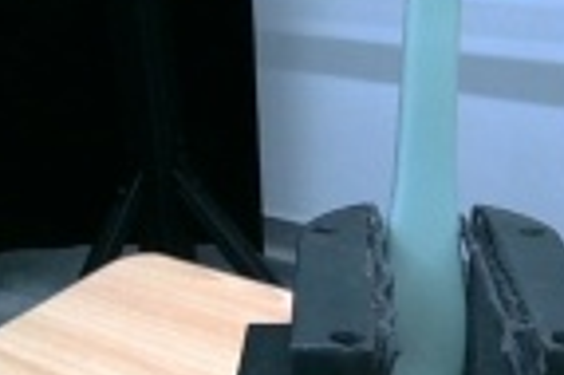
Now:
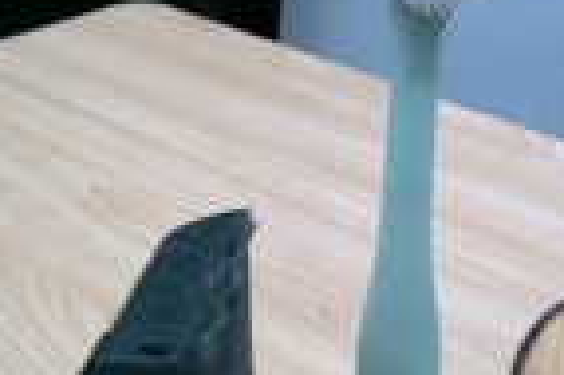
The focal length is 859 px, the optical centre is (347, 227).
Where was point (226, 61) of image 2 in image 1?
[225, 312]
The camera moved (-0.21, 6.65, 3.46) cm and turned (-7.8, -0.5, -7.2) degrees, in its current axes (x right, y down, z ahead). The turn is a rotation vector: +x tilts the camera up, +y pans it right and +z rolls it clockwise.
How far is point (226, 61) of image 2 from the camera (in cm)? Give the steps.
Same point in image 1: (225, 312)
Lens distortion: small
With the camera's turn undone = (225, 312) rotated by (7.8, 0.5, 7.2) degrees = (231, 180)
Parallax in y = 180 - 61 = 119 px
Pixels from centre = 180 - 227 = -47 px
Depth = (focal length * move down - pixels from centre * move ahead) / parallax = (859 * 6.65 - (-47) * 3.46) / 119 = (5712.35 - (-162.62)) / 119 = 5874.97 / 119 = 49.4 cm
